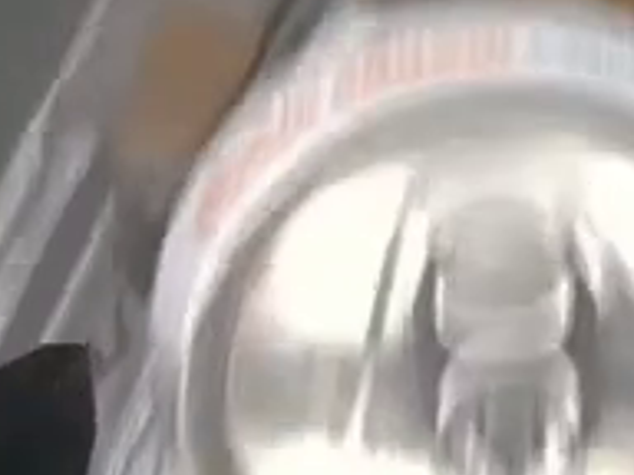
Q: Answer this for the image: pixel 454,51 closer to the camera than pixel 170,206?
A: yes
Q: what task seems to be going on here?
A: Unclear, maybe approaching a round shiny object
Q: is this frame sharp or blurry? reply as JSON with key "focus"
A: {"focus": "blurry"}
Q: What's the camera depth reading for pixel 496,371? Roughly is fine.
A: roughly 3 in
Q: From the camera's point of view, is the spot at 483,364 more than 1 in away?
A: yes
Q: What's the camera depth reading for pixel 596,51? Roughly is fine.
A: roughly 3 in
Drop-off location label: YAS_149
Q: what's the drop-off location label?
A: The drop-off location label is YAS_149.
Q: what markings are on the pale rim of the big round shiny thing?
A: It has smeared reddish-pink markings, with some pale blue toward the right.
